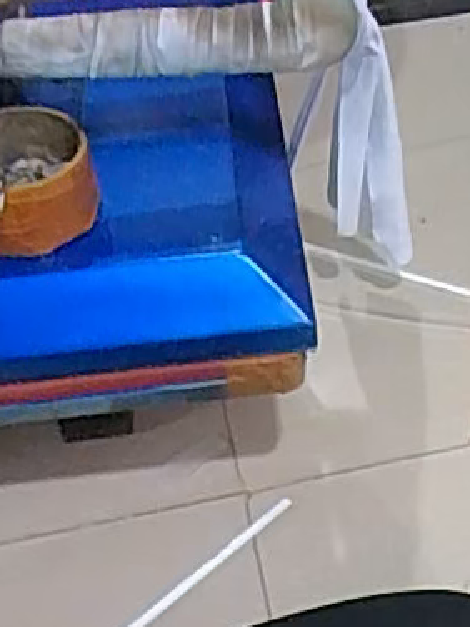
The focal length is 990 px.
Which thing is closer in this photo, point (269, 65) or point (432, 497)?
point (269, 65)

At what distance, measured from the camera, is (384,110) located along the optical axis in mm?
687

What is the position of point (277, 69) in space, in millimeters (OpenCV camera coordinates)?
(25, -143, 584)

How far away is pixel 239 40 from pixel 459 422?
31.1 centimetres

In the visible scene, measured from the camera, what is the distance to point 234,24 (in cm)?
56.8

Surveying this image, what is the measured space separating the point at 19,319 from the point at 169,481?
18.2 centimetres

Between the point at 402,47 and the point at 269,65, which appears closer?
the point at 269,65

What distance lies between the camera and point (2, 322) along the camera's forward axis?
582 mm

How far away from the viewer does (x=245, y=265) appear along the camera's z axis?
0.584 meters

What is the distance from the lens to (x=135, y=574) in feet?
2.157

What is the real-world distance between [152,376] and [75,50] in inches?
7.60

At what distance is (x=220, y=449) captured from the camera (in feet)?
2.333

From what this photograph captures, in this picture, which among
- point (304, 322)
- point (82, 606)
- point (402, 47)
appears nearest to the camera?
point (304, 322)

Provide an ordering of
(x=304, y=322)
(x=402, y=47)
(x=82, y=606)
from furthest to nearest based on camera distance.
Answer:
(x=402, y=47), (x=82, y=606), (x=304, y=322)

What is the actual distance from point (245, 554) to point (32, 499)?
156 mm

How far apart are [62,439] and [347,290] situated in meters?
0.253

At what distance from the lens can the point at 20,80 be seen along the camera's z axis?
0.598m

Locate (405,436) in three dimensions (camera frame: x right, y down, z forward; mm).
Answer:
(123, 88, 703)

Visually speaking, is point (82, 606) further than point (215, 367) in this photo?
Yes

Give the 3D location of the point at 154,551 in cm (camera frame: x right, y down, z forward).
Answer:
(-5.3, 15.9, 66.8)

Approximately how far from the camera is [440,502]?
26.27 inches

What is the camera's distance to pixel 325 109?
2.831 ft

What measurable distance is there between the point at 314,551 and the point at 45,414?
0.654 ft
